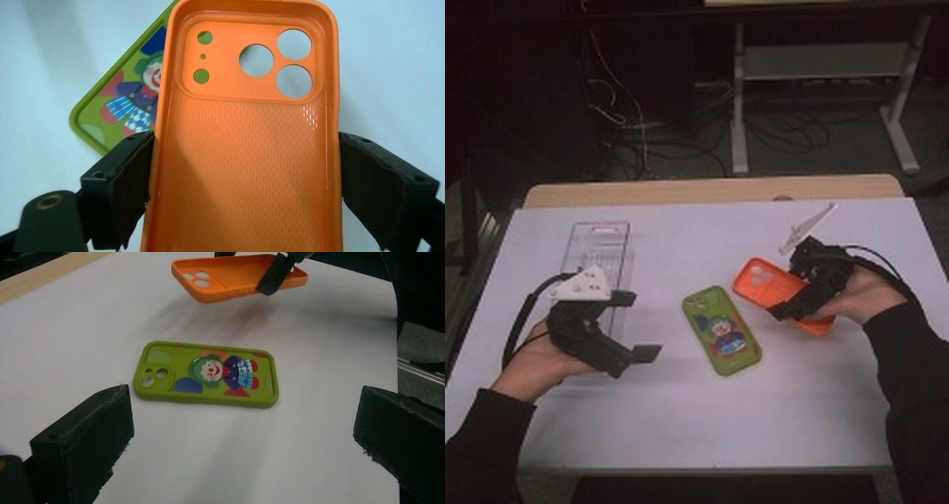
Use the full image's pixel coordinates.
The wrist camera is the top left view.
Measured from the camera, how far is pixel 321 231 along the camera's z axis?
83mm

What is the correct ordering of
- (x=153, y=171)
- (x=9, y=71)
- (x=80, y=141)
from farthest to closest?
(x=9, y=71)
(x=80, y=141)
(x=153, y=171)

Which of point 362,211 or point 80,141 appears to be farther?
point 80,141

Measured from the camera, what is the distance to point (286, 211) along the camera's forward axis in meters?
0.085

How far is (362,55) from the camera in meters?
0.193

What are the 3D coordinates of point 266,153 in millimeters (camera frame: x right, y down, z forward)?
(17, 11, 90)

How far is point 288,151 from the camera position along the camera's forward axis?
0.090m

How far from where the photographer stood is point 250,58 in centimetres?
19.5

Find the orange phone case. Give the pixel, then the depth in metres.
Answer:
[245, 147], 0.091 metres

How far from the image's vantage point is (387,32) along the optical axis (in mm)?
198

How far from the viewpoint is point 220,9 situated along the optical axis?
0.100 meters

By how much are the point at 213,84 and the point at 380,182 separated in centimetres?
6.6

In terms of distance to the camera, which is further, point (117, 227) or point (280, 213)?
point (280, 213)

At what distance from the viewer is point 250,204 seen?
0.281ft

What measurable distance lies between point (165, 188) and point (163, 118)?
26 millimetres

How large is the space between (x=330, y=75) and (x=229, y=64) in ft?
0.133

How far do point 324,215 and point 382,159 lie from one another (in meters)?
0.031

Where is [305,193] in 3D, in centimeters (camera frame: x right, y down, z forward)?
(3.0, 2.5, 8.6)
